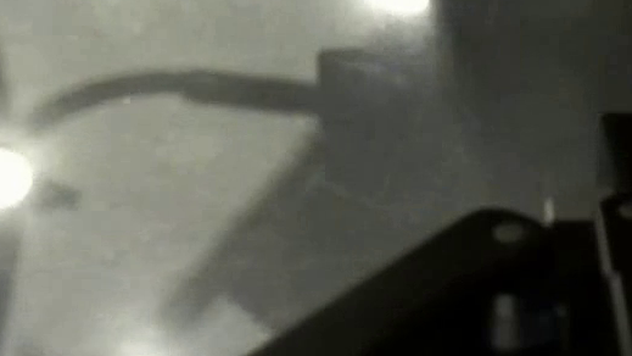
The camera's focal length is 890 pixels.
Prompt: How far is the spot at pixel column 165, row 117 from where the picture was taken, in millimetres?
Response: 206mm.

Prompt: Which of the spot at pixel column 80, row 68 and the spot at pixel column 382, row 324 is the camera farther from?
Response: The spot at pixel column 80, row 68.

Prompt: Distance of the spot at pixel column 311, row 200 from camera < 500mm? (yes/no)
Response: Yes.

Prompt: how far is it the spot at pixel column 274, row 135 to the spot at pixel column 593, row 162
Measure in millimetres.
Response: 81mm.

